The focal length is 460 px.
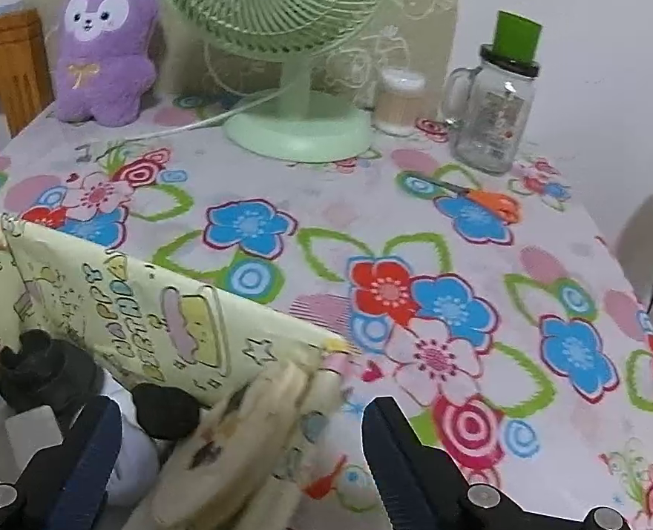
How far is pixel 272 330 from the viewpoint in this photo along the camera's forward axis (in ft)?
0.574

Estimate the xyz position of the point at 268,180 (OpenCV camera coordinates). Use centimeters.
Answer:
(-5.4, -8.1, 43.1)

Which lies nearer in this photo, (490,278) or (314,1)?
(314,1)

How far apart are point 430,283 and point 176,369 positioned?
0.214m

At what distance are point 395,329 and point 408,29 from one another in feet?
1.390

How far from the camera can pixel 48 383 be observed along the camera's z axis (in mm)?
202

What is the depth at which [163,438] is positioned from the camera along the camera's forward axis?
0.193m

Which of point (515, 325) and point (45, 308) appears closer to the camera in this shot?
point (45, 308)

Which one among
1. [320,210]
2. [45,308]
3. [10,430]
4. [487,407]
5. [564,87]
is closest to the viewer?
[10,430]

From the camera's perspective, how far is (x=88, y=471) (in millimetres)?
81

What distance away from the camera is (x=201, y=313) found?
0.181 m

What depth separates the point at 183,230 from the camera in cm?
35.6

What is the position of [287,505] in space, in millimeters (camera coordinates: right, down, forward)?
(-9, 71, 122)

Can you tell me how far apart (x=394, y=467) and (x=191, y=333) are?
4.72 inches

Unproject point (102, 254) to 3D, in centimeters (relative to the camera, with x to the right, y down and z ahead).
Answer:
(-9.7, -0.5, 18.3)

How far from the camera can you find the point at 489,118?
47.7cm

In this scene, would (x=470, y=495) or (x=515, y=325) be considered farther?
(x=515, y=325)

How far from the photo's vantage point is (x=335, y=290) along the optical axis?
33.1 cm

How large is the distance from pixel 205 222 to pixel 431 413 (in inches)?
9.10

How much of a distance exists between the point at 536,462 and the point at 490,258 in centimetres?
19.2

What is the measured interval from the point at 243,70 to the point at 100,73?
0.195m

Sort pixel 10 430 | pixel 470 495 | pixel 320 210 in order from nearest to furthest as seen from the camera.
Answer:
pixel 470 495 < pixel 10 430 < pixel 320 210

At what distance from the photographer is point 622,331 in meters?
0.348
